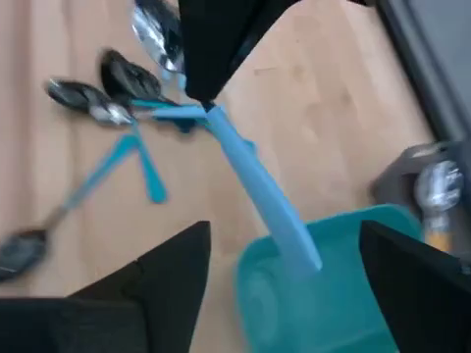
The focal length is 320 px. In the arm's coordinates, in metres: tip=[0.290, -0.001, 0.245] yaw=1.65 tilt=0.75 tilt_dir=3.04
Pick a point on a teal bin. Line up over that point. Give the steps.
Teal bin: at (332, 293)
Where the gripper would land: (224, 282)
Error right in the image ≈ 0.125 m
Error up in the image ≈ -0.011 m
Image right, in the arm's axes = (cos(yaw), sin(yaw)) = (cos(1.65), sin(1.65)) = (-0.079, 0.997)
Image up, in the arm's axes = (-sin(yaw), cos(yaw)) = (-0.997, -0.079)
Move = error right · image right + error up · image up = 0.125 · (-0.079, 0.997) + (-0.011) · (-0.997, -0.079) = (0.001, 0.125) m
Target = tip + move = (0.290, -0.001) + (0.001, 0.125) = (0.291, 0.124) m
Distance to move = √(0.001² + 0.125²) = 0.125 m
Lined up before moving (within 0.02 m)? 0.125 ≥ 0.02, so no
